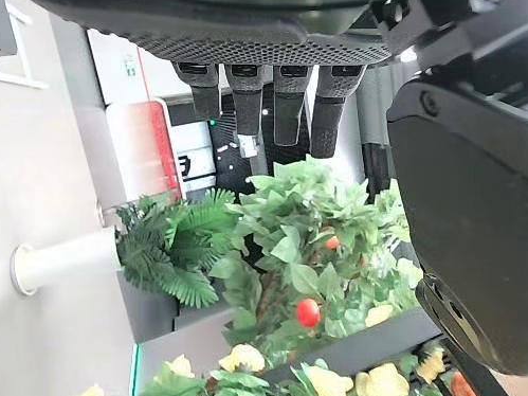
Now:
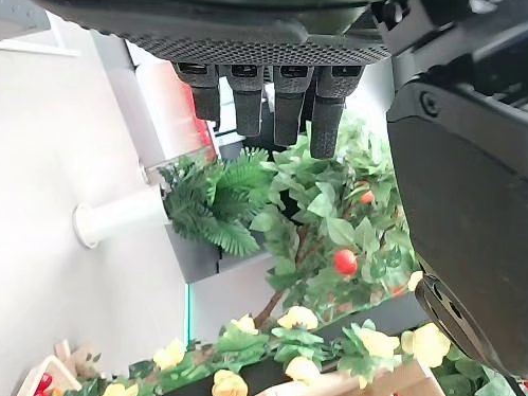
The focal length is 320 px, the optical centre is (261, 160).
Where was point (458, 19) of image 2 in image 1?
on the gripper
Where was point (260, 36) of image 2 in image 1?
on the gripper
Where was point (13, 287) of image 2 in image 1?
out of view
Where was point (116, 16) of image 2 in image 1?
on the gripper
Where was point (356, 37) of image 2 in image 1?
on the gripper
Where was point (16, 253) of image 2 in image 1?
out of view
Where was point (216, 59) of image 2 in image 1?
on the gripper
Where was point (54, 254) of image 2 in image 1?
out of view
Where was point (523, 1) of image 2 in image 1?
on the gripper
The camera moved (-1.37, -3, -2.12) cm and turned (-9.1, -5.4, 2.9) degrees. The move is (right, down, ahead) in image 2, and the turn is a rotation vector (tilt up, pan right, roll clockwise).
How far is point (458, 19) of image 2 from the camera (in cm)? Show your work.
Same point in image 1: it moves with the camera, so can't triangulate
Estimated depth: about 5.4 cm
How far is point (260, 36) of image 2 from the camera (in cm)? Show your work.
Same point in image 1: it moves with the camera, so can't triangulate
Estimated depth: about 6.0 cm
